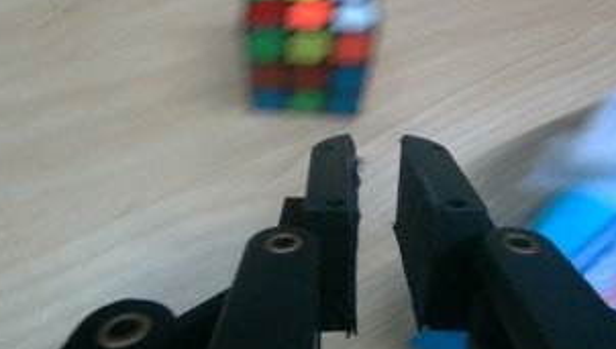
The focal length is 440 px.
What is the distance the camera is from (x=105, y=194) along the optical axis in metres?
0.202

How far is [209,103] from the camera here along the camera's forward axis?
0.229 metres

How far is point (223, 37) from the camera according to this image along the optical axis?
0.253m

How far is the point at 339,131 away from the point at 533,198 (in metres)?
0.099

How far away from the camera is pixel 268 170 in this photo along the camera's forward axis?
210 mm

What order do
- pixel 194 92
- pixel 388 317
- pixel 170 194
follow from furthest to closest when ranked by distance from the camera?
pixel 194 92
pixel 170 194
pixel 388 317

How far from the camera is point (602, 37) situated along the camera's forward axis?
0.265 metres

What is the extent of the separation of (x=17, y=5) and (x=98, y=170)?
13.0 centimetres

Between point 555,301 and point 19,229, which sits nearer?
point 555,301

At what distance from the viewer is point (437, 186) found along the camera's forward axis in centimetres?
8.4

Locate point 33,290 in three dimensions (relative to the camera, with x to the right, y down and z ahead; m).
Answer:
(-0.107, 0.045, 0.181)

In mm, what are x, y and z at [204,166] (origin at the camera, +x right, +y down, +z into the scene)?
(-48, -4, 210)

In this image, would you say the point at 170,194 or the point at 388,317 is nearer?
the point at 388,317

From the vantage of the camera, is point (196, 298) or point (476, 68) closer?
point (196, 298)

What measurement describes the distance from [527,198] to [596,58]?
120 mm

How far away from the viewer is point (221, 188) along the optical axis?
0.205m

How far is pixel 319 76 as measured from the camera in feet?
0.654

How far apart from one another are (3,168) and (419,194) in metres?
0.199

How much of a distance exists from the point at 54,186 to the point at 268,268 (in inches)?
6.79

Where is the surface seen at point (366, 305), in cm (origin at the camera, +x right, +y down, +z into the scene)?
(2.4, 5.3, 18.0)

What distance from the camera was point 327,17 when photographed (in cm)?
18.0

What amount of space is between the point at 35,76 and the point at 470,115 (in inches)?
8.95

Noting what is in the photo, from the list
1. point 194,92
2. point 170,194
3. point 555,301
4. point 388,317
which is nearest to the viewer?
point 555,301
